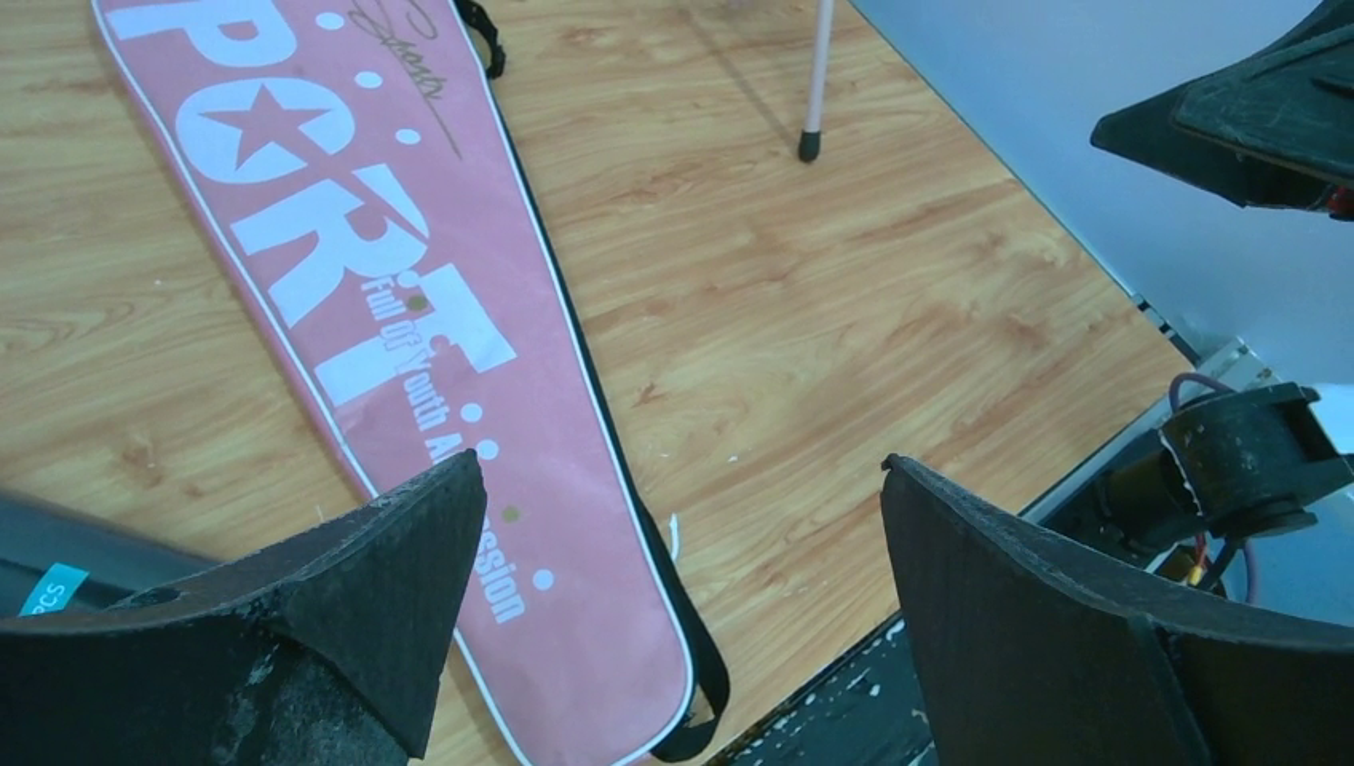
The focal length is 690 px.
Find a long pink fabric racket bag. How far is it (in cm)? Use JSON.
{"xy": [316, 104], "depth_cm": 46.2}
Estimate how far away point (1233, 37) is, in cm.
60.3
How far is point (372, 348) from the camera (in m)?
0.394
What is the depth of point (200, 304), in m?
0.406
